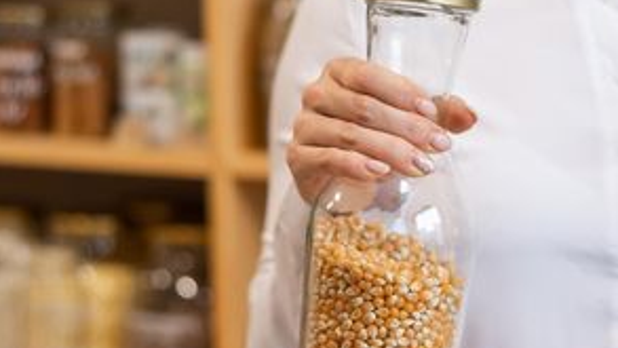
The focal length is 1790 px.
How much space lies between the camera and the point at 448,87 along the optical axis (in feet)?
3.58

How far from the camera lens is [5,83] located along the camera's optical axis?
225 cm

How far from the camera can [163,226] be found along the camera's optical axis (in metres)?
2.13

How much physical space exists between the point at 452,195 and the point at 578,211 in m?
0.13

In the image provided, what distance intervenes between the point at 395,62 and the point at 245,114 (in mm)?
941

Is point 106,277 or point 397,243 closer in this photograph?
point 397,243

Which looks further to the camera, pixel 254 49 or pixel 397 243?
pixel 254 49

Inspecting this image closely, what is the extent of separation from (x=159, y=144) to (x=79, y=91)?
15 cm

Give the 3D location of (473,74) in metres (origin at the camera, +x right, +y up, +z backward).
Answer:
(0.11, 0.07, -1.25)

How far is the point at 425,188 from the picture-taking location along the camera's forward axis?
43.1 inches

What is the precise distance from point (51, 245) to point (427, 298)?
1.28 meters

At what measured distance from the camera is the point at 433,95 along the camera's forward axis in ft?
3.54

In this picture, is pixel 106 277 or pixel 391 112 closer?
pixel 391 112

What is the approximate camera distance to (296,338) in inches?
47.5

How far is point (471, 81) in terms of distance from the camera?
4.08ft

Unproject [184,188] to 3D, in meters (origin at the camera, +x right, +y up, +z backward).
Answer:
(-0.16, -0.02, -2.33)

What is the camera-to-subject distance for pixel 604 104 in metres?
1.23

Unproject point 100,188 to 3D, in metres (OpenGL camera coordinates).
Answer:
(-0.28, -0.02, -2.41)

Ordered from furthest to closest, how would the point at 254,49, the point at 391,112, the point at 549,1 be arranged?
the point at 254,49, the point at 549,1, the point at 391,112

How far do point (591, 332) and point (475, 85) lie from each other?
0.19 metres

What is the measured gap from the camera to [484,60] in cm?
125

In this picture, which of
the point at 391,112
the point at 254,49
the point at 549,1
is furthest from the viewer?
the point at 254,49

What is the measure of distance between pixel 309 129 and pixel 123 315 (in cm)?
115
